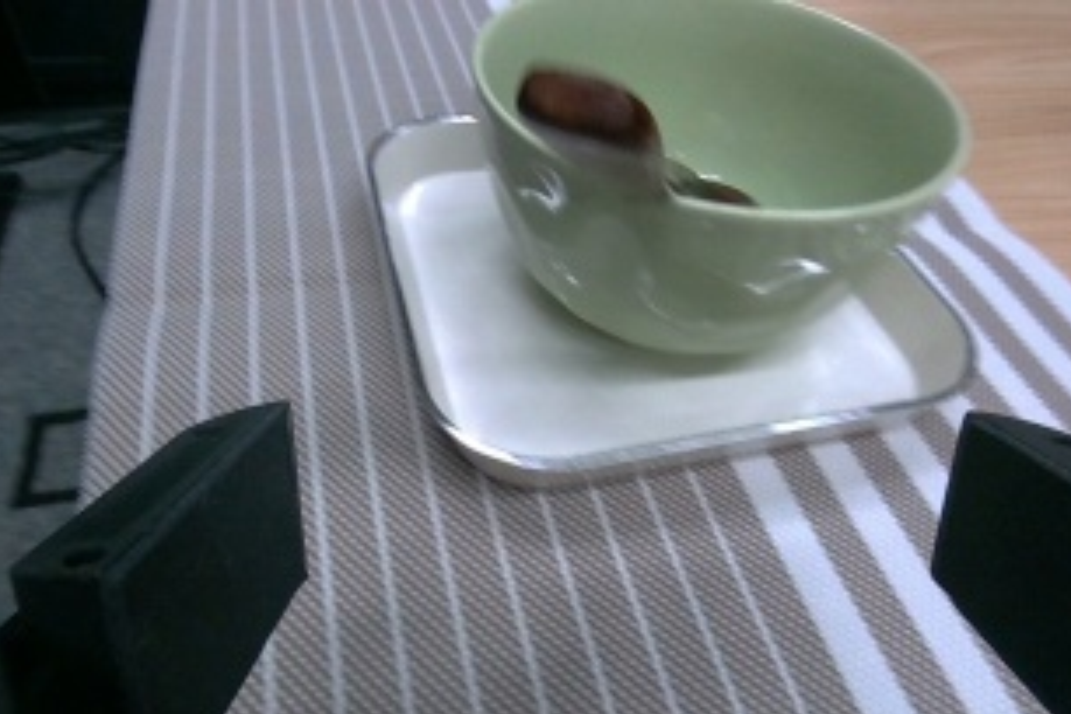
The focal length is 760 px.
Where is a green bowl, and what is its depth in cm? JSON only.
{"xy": [803, 113], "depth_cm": 22.8}
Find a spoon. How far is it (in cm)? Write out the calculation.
Pixel: (603, 138)
Opposite edges: (615, 181), (653, 118)
Size in the image = sqrt((653 - 615)^2 + (181 - 118)^2) = 74 px
Physical size: about 1.5 cm
Depth = focal length * physical size / size in the image = 760 * 1.5 / 74 = 15.4 cm
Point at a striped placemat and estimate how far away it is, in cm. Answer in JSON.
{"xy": [666, 656], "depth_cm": 16.0}
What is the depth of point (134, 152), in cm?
26.0
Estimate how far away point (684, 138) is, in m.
0.245
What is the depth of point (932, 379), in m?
0.208
